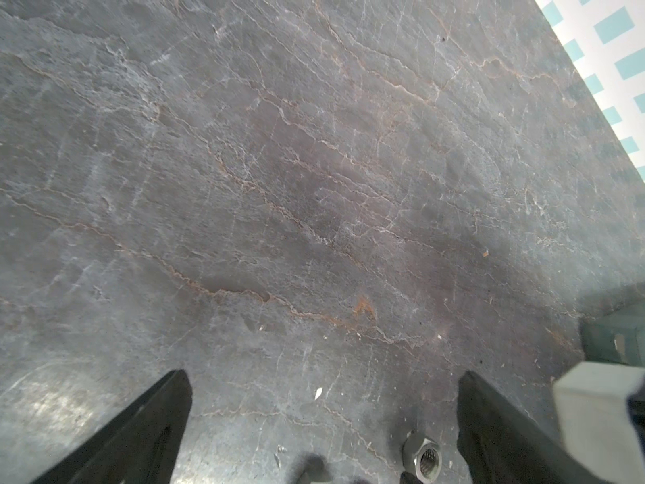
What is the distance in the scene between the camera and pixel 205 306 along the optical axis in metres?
0.15

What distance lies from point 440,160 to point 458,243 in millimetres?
70

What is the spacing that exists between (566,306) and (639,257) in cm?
21.7

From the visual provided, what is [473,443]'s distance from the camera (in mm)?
83

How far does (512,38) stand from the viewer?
31.3 centimetres

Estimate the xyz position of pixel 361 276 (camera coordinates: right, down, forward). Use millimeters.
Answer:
(28, 22, 193)

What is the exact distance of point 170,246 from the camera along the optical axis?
0.14 meters

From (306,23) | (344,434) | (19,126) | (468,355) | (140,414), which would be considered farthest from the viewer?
(468,355)

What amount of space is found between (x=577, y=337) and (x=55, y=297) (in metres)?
0.45

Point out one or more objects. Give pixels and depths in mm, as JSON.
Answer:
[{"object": "single hex nut", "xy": [424, 455], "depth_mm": 191}]

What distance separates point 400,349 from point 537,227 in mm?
215

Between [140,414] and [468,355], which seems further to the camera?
[468,355]

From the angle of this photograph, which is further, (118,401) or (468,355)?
(468,355)

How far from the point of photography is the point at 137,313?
13.6 centimetres

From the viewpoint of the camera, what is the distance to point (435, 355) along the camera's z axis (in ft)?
0.70

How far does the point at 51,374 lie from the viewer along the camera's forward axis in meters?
0.12

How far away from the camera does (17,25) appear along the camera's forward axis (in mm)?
126

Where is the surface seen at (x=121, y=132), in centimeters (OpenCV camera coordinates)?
(-10.6, -5.4, 14.0)
